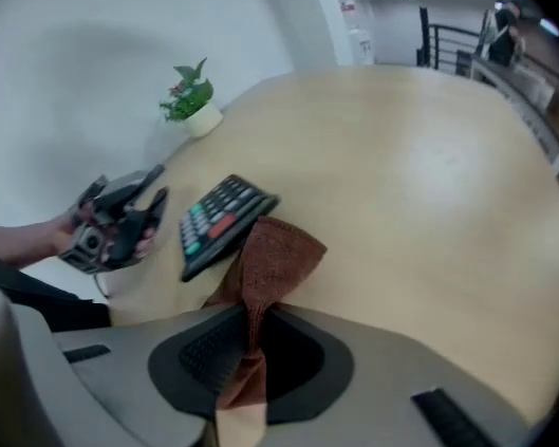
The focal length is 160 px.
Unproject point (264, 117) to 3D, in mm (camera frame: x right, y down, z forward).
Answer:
(-31, -268, 357)

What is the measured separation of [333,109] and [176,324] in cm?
40.2

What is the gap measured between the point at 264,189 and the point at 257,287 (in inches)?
5.99

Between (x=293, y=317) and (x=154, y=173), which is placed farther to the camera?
(x=154, y=173)

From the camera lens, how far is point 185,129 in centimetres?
42.2

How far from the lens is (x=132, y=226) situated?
14.9 centimetres

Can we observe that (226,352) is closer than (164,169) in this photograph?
Yes

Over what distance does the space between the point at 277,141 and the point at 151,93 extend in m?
0.50

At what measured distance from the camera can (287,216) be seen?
0.616 feet

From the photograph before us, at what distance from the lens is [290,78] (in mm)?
515

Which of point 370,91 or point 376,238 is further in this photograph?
point 370,91

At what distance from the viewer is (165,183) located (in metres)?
0.35

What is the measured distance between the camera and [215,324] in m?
0.07

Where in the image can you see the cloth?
(273, 257)

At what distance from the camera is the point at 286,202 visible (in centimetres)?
19.8

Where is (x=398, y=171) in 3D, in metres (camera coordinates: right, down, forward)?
(0.150, -0.063, 0.174)

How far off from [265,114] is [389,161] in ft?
1.07

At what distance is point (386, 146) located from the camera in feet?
0.65
